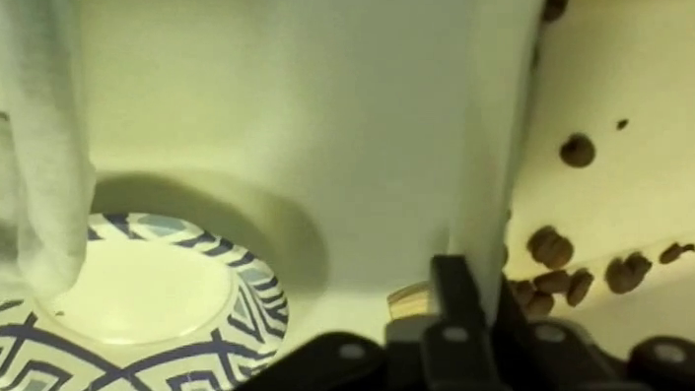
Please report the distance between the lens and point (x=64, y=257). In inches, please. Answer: 9.4
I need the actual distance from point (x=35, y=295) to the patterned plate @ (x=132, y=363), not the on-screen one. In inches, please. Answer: 6.1
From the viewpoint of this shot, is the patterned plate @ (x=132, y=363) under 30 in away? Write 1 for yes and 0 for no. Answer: 1
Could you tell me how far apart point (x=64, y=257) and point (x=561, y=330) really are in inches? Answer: 6.8
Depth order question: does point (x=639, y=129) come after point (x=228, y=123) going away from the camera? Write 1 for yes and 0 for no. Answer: 0
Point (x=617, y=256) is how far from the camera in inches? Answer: 8.6
